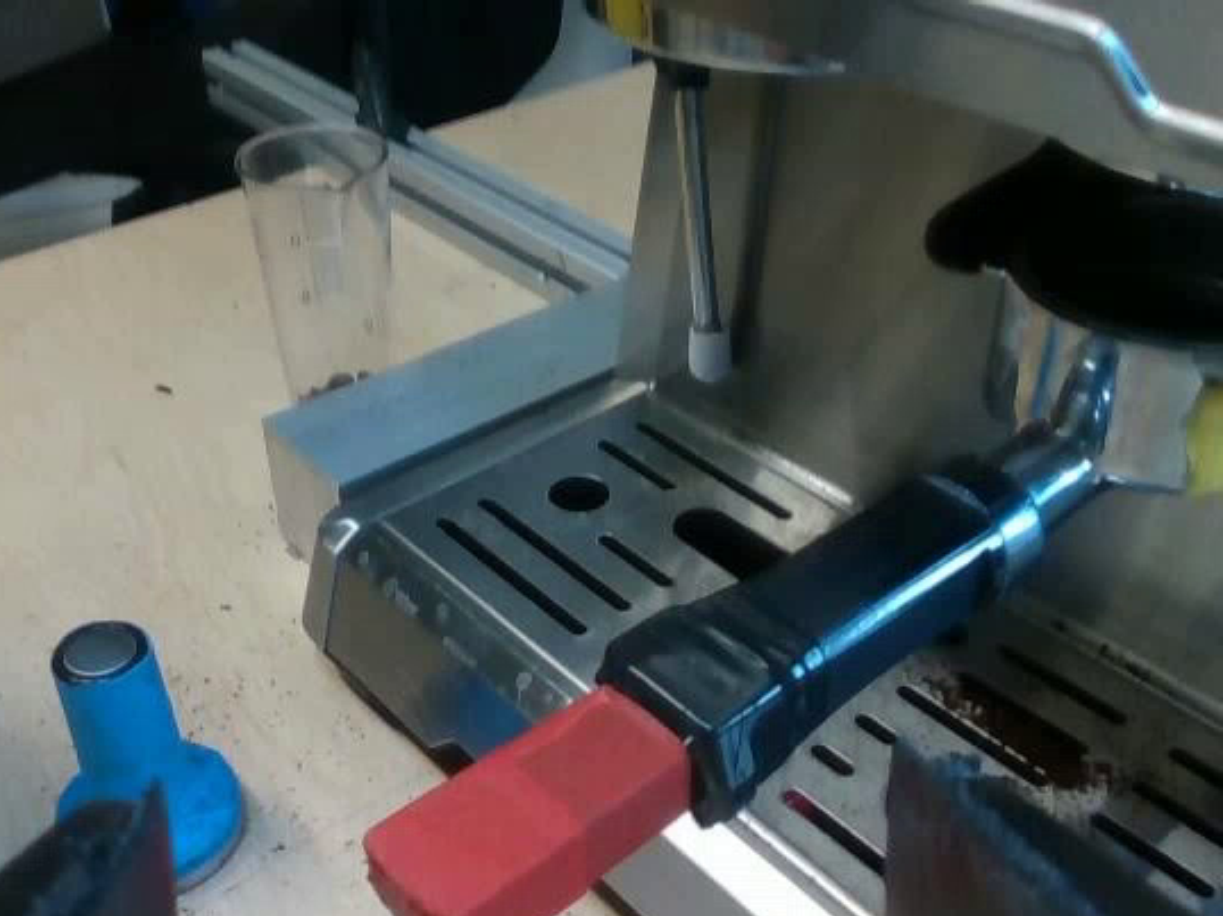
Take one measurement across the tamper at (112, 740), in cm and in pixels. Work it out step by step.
True size ≈ 7.6 cm
Edge pixels: (54, 649), (202, 881)
Size in the image = √((202 − 54)² + (881 − 649)²) = 275 px
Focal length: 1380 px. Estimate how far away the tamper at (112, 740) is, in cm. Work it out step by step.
Distance from the camera = focal length × true size ÷ size in the image = 1380 × 7.6 ÷ 275 = 38.1 cm
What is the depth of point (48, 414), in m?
0.57
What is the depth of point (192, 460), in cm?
54.2
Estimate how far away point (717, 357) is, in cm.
42.2
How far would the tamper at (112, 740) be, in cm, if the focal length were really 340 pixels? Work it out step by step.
Distance from the camera = focal length × true size ÷ size in the image = 340 × 7.6 ÷ 275 = 9.4 cm
